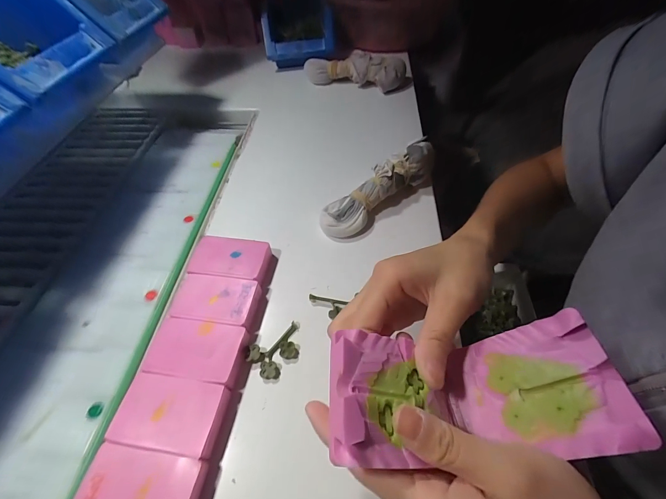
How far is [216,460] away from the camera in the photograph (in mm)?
208

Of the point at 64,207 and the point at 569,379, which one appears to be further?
the point at 64,207

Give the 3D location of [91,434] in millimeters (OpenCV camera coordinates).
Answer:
(-169, 130, 215)

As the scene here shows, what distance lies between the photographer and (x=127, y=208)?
356 mm

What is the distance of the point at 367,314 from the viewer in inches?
7.05

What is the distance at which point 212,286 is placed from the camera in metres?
0.28

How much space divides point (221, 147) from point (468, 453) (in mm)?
421

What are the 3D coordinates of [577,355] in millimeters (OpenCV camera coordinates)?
(116, 50, 145)

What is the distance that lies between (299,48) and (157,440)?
56.2cm

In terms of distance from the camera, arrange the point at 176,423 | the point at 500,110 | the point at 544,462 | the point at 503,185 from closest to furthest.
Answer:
the point at 544,462
the point at 176,423
the point at 503,185
the point at 500,110

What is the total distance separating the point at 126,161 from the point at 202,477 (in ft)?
1.31

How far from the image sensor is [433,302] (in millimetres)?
178

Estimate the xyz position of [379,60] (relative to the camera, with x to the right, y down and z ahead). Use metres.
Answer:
(0.071, -0.291, 0.471)

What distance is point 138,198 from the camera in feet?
1.19

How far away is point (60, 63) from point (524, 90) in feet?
3.45

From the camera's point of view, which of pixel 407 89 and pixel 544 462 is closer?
pixel 544 462

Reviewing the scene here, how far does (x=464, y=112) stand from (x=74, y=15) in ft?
2.99

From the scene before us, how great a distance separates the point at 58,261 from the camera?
31.9 centimetres

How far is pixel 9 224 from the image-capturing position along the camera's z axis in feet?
1.16

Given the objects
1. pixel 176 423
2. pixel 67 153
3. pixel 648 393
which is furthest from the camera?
pixel 67 153

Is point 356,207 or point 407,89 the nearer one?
point 356,207

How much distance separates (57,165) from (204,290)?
0.34 meters

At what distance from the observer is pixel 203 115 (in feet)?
1.67
